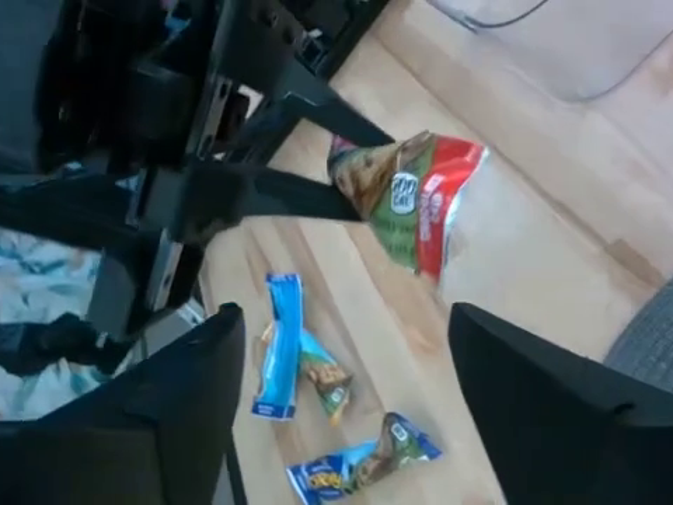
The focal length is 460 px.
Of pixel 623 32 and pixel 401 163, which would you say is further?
pixel 623 32

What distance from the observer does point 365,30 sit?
0.495 m

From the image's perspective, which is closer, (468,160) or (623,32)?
(468,160)

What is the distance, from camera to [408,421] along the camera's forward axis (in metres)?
0.315

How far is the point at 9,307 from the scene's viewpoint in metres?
2.392

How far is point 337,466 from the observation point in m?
0.346

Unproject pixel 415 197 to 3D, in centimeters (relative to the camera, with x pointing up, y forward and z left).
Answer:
(1.4, 11.8, -2.0)

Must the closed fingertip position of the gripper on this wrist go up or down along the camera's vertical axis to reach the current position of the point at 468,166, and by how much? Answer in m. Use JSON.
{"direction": "up", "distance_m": 0.039}

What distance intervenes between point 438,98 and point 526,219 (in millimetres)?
144

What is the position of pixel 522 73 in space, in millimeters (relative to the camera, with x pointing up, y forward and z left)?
(133, 344, -138)

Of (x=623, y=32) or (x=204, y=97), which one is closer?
(x=204, y=97)

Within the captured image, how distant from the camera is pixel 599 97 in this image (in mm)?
299

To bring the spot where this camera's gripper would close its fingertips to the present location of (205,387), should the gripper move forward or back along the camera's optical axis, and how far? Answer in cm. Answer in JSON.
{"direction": "back", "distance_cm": 3.3}

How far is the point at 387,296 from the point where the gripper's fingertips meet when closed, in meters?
0.272

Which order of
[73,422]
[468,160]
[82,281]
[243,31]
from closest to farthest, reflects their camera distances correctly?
[73,422] < [468,160] < [243,31] < [82,281]

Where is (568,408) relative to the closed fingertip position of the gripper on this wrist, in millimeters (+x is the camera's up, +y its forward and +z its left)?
(-4, -43, -28)

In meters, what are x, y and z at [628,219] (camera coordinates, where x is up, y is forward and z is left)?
(0.019, 0.269, -0.168)

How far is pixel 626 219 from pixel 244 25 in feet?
0.790

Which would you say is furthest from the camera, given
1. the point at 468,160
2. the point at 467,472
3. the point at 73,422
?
the point at 467,472

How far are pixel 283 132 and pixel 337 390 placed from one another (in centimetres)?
31.9

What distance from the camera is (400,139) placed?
417 millimetres

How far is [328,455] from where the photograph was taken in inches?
14.14

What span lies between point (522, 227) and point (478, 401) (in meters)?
0.244

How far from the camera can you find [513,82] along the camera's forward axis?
348 millimetres

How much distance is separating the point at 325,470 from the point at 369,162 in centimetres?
28.7

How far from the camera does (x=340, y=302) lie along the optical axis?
0.417 m

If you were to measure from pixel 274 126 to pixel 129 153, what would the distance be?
1.340ft
